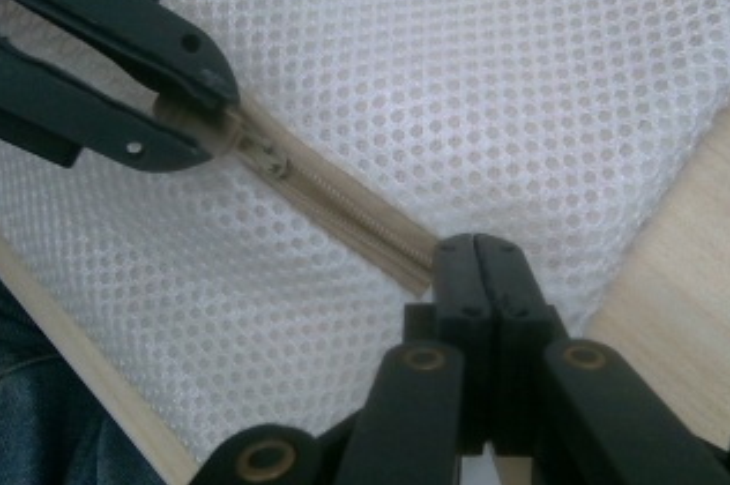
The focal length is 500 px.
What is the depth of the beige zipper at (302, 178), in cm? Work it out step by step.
Physical span ~ 1.3 cm
Edge pixels: (288, 199), (318, 156)
Span in the image = sqrt((318 - 288)**2 + (199 - 156)**2) = 52 px
Depth = focal length * physical span / span in the image = 500 * 1.3 / 52 = 12.5 cm
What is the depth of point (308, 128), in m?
0.120
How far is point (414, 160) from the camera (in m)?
0.114
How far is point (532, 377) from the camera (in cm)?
6.8
